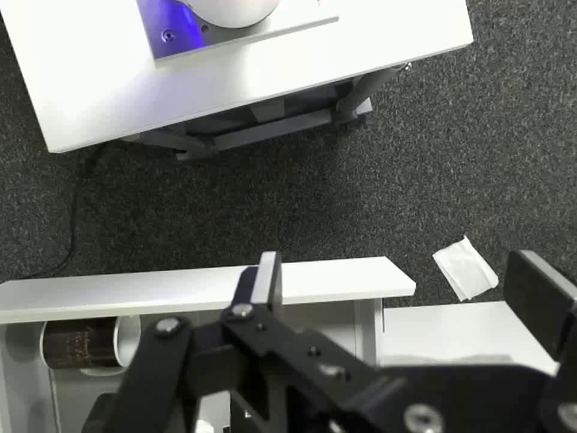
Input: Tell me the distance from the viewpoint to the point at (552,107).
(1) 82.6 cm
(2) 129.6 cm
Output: (2)
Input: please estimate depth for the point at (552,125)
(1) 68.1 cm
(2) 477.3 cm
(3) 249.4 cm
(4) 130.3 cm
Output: (4)
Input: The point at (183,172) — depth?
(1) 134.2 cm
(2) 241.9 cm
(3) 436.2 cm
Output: (1)
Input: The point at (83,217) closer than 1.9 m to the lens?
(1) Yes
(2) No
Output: (1)
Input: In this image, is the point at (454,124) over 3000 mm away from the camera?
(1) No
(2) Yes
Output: (1)
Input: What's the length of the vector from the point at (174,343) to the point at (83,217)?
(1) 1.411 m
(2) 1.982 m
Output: (1)
